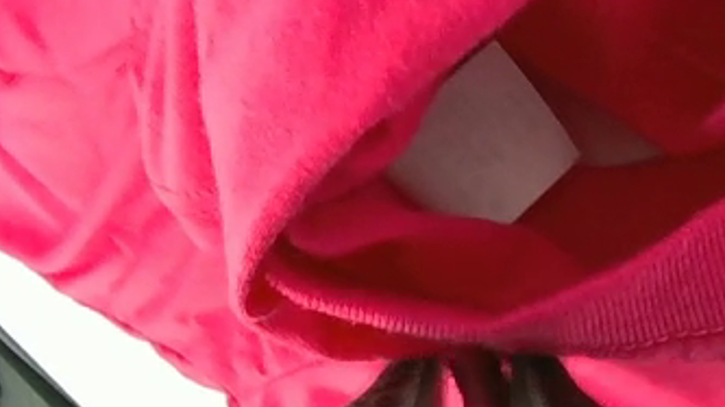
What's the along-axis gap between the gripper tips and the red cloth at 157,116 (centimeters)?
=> 5.3 centimeters
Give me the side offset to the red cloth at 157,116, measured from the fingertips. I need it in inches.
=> left 2.6 inches
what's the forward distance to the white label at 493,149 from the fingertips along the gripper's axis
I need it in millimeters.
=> 33 millimeters
